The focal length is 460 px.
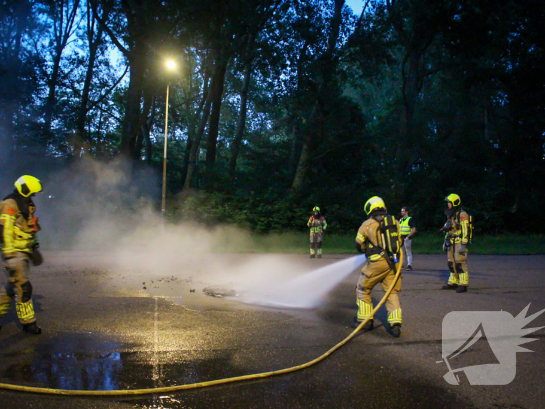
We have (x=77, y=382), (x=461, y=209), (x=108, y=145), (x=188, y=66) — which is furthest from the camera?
(x=188, y=66)

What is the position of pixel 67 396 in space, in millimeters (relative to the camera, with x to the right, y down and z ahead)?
(-1817, 1700, 4126)

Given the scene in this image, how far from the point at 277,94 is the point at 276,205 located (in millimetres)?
7143

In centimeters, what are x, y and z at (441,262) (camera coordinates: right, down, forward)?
(556, 191, 1525)

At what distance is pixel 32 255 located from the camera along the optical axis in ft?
20.2

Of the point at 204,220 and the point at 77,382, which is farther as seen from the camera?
the point at 204,220

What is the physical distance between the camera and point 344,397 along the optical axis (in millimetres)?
4160

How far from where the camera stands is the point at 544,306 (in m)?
8.32

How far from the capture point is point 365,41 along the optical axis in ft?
97.7

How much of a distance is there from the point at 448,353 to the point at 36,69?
35.3 metres

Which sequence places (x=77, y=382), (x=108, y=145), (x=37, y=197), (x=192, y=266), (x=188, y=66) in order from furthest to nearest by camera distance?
(x=188, y=66), (x=108, y=145), (x=37, y=197), (x=192, y=266), (x=77, y=382)

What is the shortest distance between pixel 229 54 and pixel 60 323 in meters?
23.5

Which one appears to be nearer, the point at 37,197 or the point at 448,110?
the point at 37,197

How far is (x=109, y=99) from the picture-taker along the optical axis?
43792 mm

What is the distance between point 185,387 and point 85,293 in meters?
5.17

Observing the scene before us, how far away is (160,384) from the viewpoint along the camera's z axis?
4383 millimetres

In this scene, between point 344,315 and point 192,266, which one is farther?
point 192,266

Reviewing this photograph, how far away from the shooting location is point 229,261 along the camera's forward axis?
14.6m

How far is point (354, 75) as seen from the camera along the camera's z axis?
103 ft

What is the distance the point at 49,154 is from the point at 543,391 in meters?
29.8

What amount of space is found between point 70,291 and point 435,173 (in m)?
29.5

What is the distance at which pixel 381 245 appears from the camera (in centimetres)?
635

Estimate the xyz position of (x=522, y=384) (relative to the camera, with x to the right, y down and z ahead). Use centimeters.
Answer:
(247, 177, 458)
